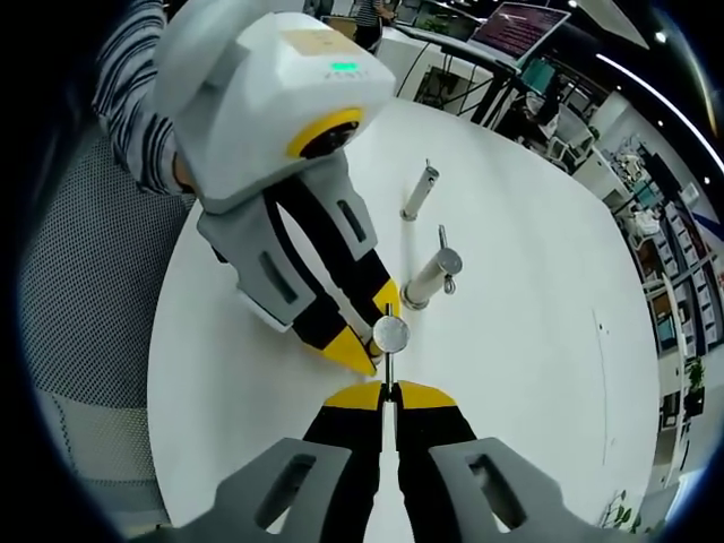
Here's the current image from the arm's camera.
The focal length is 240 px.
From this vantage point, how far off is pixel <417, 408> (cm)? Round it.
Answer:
8
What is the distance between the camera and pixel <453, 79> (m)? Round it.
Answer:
1.56
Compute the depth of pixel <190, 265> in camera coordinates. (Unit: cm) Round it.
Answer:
16
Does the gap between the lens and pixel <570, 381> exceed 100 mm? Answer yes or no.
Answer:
Yes.
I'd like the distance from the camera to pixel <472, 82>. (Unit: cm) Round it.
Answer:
129
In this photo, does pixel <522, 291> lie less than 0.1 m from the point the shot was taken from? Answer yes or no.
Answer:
No.
